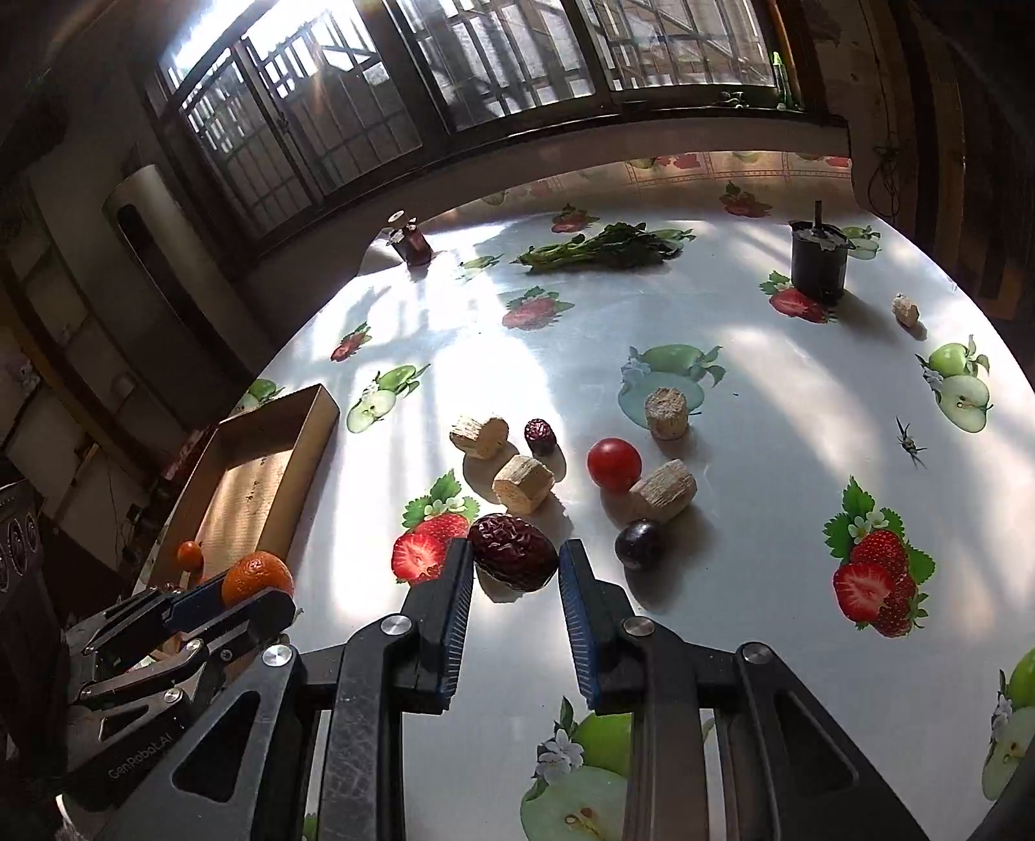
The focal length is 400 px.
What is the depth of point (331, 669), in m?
0.07
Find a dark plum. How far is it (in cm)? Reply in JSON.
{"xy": [639, 544], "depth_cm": 17.9}
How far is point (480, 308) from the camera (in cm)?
42.8
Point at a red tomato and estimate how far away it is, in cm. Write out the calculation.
Pixel: (613, 463)
Opposite edges: (595, 483), (633, 446)
Span in the image = √((633 - 595)² + (483 - 446)²) = 53 px
Actual span ≈ 3.0 cm
Depth = focal length · actual span / span in the image = 400 · 3.0 / 53 = 22.6 cm
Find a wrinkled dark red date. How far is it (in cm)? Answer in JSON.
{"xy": [513, 560], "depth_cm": 11.6}
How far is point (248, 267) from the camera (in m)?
1.57
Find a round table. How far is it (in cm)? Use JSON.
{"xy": [744, 402], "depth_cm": 23.1}
